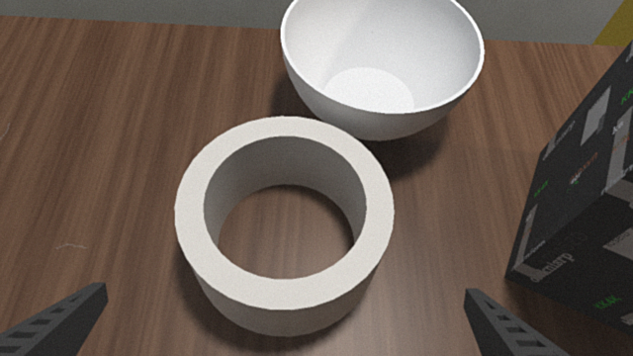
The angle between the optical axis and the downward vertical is 32 degrees.
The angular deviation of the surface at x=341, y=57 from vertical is 39 degrees.
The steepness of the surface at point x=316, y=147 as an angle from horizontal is 89 degrees.
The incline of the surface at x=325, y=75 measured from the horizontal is 49 degrees.
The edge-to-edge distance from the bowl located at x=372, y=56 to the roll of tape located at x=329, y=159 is 0.7 cm.
